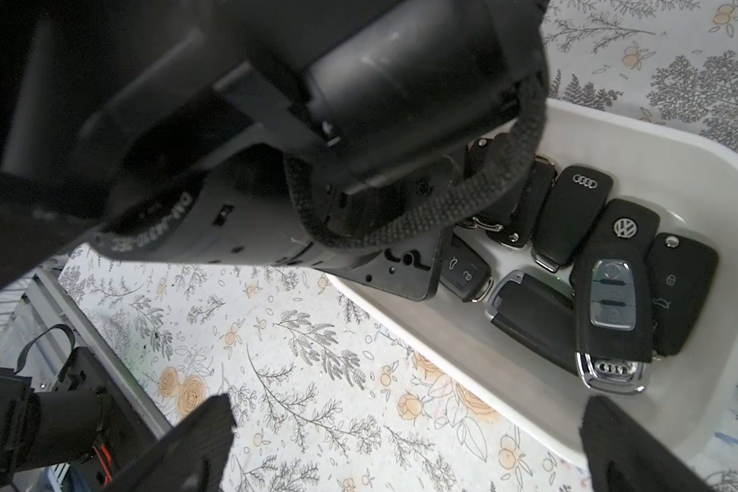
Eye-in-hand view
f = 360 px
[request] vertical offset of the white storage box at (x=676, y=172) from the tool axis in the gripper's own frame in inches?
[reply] up 0.5 inches
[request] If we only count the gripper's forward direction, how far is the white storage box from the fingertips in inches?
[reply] around 5.3 inches
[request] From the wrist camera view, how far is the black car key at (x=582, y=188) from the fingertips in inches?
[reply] around 7.9 inches
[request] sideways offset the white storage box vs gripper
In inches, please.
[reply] right 6.0 inches
